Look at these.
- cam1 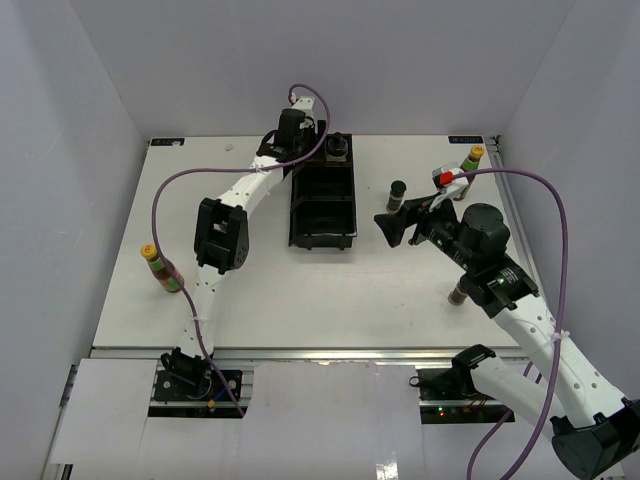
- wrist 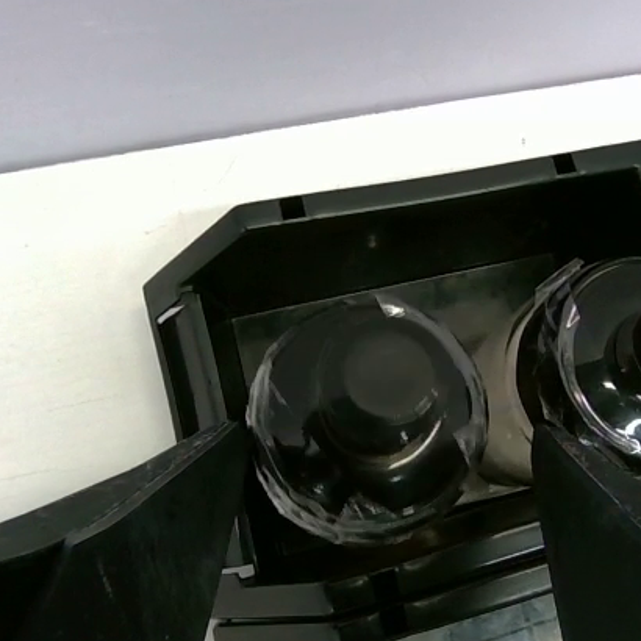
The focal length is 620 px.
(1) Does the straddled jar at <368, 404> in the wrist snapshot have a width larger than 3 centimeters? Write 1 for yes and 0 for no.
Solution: 1
